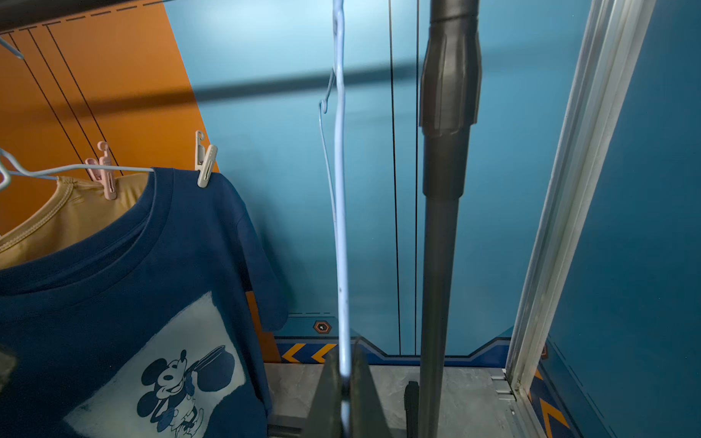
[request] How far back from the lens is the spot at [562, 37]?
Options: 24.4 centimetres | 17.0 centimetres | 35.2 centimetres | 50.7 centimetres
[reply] 35.2 centimetres
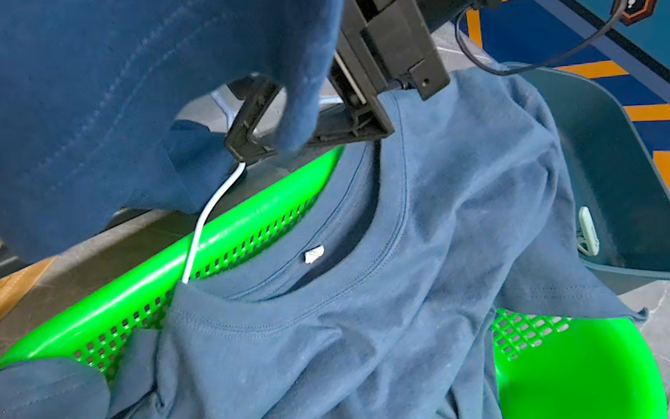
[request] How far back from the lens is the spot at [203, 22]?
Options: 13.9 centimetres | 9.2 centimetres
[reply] 9.2 centimetres
